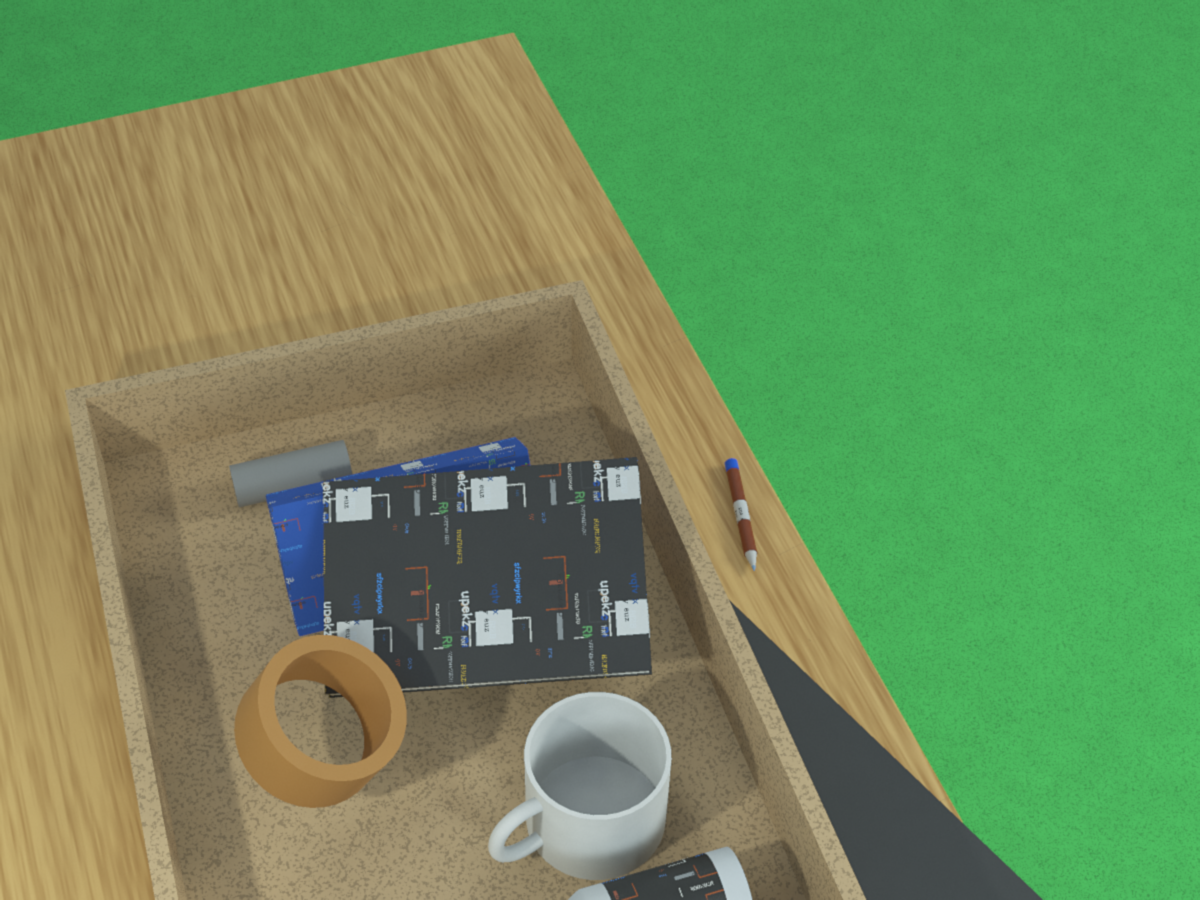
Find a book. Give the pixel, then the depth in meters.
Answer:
(491, 574), 1.185 meters

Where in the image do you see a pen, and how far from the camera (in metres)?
[741, 511], 1.333 metres

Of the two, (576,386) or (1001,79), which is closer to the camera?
(576,386)

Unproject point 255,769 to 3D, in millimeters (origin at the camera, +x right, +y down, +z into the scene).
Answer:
(-212, 197, 1098)

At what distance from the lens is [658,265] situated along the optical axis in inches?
112.07

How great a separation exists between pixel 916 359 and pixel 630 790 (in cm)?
165.0

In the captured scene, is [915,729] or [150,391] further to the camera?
[915,729]

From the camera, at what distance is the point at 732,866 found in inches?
42.84

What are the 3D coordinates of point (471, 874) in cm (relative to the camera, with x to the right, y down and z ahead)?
(-8.2, 27.2, 114.2)

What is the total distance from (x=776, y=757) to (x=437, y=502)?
284mm

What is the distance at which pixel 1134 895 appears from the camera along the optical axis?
7.027 ft

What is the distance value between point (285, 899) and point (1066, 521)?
1644 mm

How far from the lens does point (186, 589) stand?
128.5 centimetres

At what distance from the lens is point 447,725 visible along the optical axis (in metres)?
1.214

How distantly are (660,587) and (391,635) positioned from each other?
0.711 feet

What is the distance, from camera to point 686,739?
121.0 cm

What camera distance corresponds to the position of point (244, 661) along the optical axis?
4.085 feet

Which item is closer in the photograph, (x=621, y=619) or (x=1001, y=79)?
(x=621, y=619)

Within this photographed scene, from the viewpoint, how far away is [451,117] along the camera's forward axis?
164.5cm
